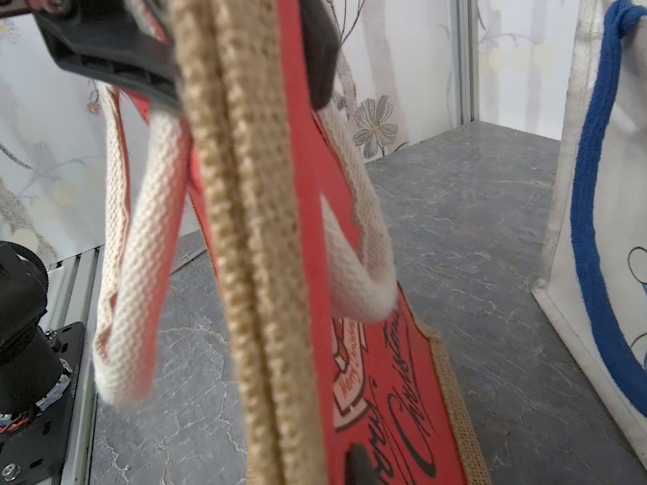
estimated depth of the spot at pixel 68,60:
106 mm
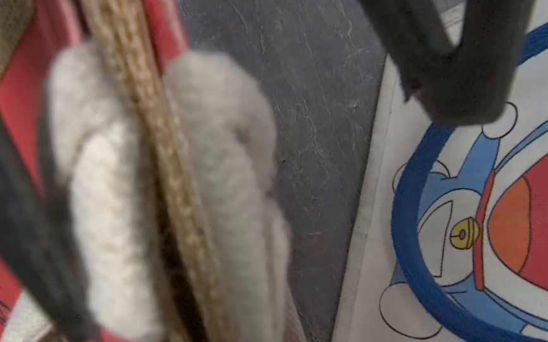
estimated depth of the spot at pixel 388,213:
340 mm
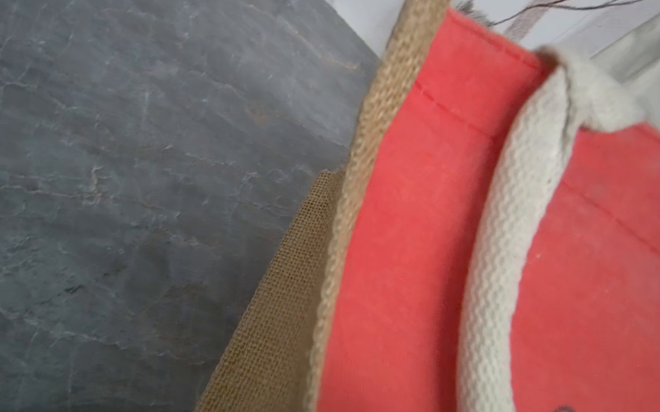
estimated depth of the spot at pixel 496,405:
113 mm
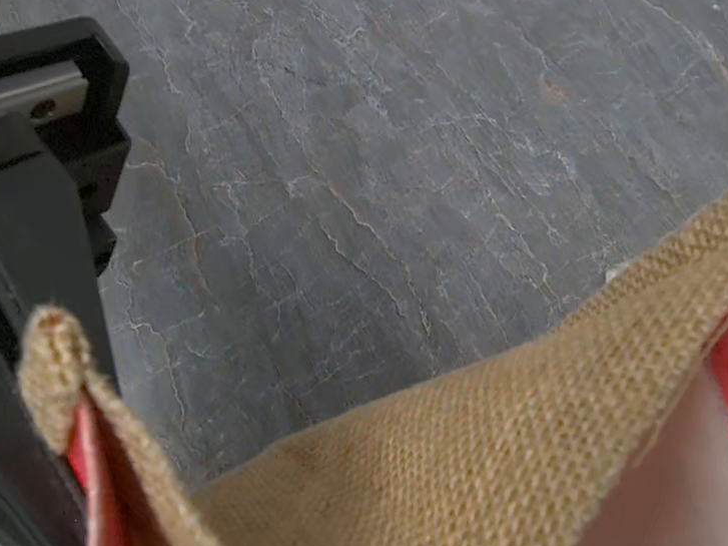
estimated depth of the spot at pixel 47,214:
122 mm
